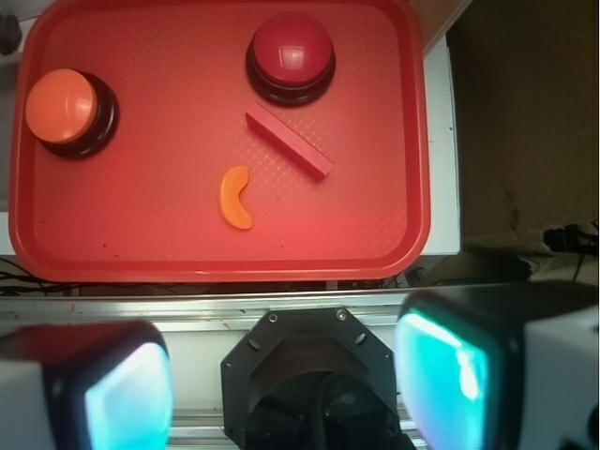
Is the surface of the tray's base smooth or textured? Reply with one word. Textured
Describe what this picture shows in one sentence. A red tray holds two dome-topped push buttons, a long reddish block and a curved orange piece, with dark gripper parts glowing blue-green along the bottom of the view.
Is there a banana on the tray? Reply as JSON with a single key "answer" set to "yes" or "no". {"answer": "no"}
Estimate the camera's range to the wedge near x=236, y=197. 11.6 in
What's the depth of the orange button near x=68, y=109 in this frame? 10.4 in
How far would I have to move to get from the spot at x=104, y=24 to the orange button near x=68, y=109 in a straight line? 4.4 in
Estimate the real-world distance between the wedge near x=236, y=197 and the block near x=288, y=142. 2.8 in
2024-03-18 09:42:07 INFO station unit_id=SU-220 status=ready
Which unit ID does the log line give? The unit ID is SU-220.
